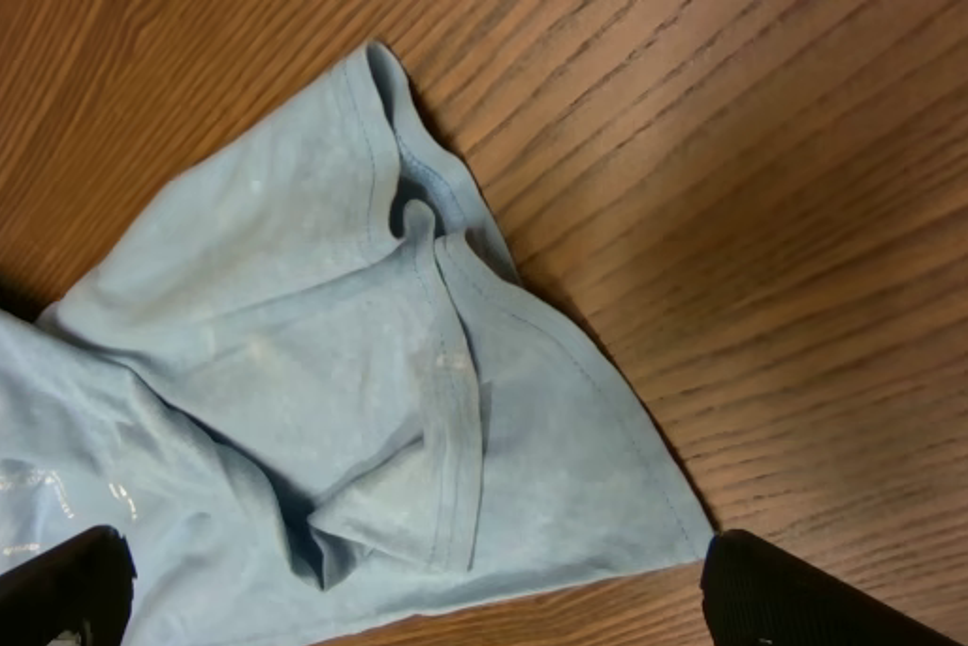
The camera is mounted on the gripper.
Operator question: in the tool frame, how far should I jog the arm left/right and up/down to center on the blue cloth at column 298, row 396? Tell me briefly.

The gripper should go 48 millimetres left and 53 millimetres down.

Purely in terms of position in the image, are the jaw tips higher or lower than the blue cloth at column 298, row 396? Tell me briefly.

In the image, the jaw tips appear lower than the blue cloth at column 298, row 396.

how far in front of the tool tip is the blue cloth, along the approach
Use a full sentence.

To be level with the blue cloth, the gripper must still advance 142 millimetres.

